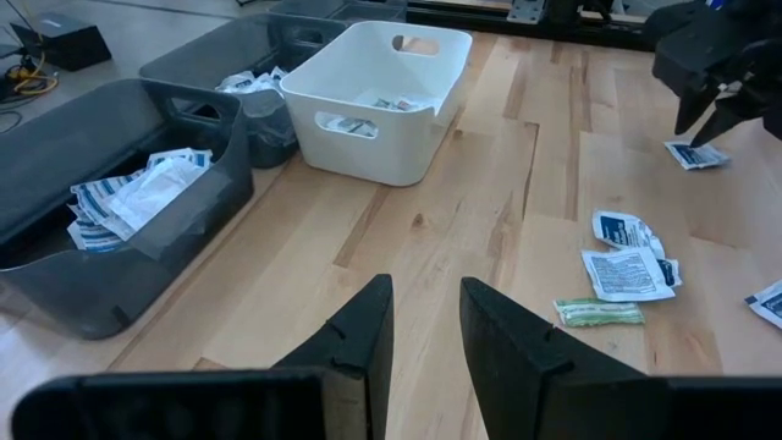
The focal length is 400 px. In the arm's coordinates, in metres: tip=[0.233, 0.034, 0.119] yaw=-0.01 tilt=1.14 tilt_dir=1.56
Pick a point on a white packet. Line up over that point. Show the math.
White packet: at (626, 274)
Going straight down, the gripper lands: below the picture
Error right in the picture ≈ 0.158 m
Error up in the picture ≈ 0.114 m
Picture right, in the arm's axes = (cos(yaw), sin(yaw)) = (cos(-0.01), sin(-0.01)) = (1.000, -0.010)
Picture up, in the arm's axes = (-sin(yaw), cos(yaw)) = (0.010, 1.000)
Move = error right * picture right + error up * picture up = 0.158 * (1.000, -0.010) + 0.114 * (0.010, 1.000) = (0.159, 0.112) m
Goal = tip + move = (0.233, 0.034) + (0.159, 0.112) = (0.392, 0.146) m
Length of the move = sqrt(0.159^2 + 0.112^2) = 0.194 m
Lined up to begin with (within 0.02 m)? 0.194 >= 0.02, so no
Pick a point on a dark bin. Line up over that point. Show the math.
Dark bin: at (91, 141)
Going straight down, the gripper lands: below the picture
Error right in the picture ≈ -0.266 m
Error up in the picture ≈ 0.220 m
Picture right, in the arm's axes = (cos(yaw), sin(yaw)) = (cos(-0.01), sin(-0.01)) = (1.000, -0.010)
Picture up, in the arm's axes = (-sin(yaw), cos(yaw)) = (0.010, 1.000)
Move = error right * picture right + error up * picture up = -0.266 * (1.000, -0.010) + 0.220 * (0.010, 1.000) = (-0.264, 0.223) m
Goal = tip + move = (0.233, 0.034) + (-0.264, 0.223) = (-0.031, 0.257) m
Length of the move = sqrt((-0.264)^2 + 0.223^2) = 0.346 m
Lined up to begin with (within 0.02 m)? 0.346 >= 0.02, so no
